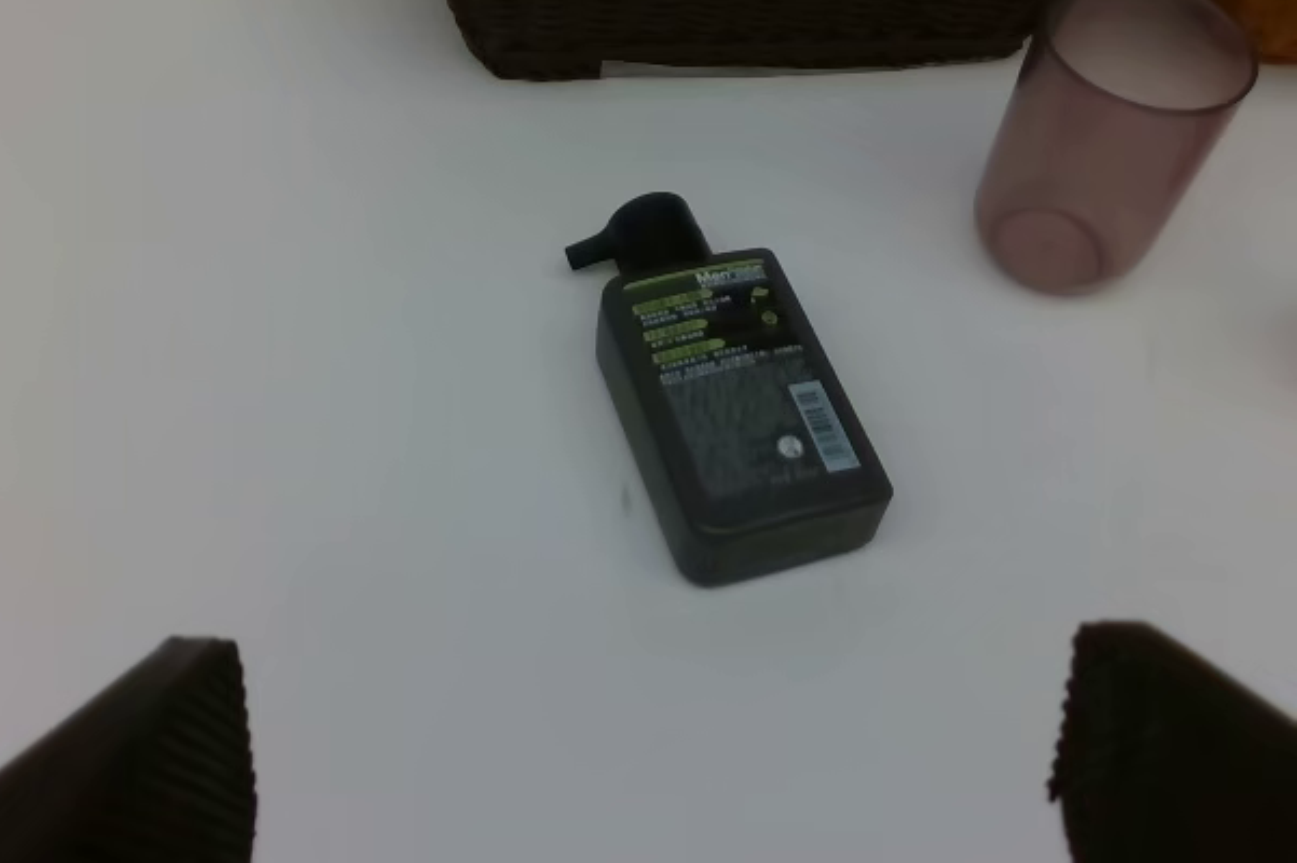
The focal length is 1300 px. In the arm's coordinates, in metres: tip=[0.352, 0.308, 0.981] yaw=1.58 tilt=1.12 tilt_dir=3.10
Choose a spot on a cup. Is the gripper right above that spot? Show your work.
Cup: at (1110, 132)
Going straight down, the gripper lands: below the picture
Offset right in the picture ~ 0.168 m
Offset up in the picture ~ 0.261 m
Picture right, in the arm's axes = (cos(yaw), sin(yaw)) = (cos(1.58), sin(1.58)) = (-0.009, 1.000)
Picture up, in the arm's axes = (-sin(yaw), cos(yaw)) = (-1.000, -0.009)
Move = offset right * picture right + offset up * picture up = 0.168 * (-0.009, 1.000) + 0.261 * (-1.000, -0.009) = (-0.263, 0.166) m
Goal = tip + move = (0.352, 0.308) + (-0.263, 0.166) = (0.089, 0.474) m
Distance to move = sqrt((-0.263)**2 + 0.166**2) = 0.311 m
Lined up (within 0.02 m)? 0.311 >= 0.02, so no
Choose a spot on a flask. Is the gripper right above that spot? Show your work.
Flask: at (736, 404)
Going straight down, the gripper lands: below the picture
Offset right in the picture ~ 0.055 m
Offset up in the picture ~ 0.189 m
Picture right, in the arm's axes = (cos(yaw), sin(yaw)) = (cos(1.58), sin(1.58)) = (-0.009, 1.000)
Picture up, in the arm's axes = (-sin(yaw), cos(yaw)) = (-1.000, -0.009)
Move = offset right * picture right + offset up * picture up = 0.055 * (-0.009, 1.000) + 0.189 * (-1.000, -0.009) = (-0.189, 0.053) m
Goal = tip + move = (0.352, 0.308) + (-0.189, 0.053) = (0.163, 0.361) m
Distance to move = sqrt((-0.189)**2 + 0.053**2) = 0.196 m
Lined up (within 0.02 m)? 0.196 >= 0.02, so no
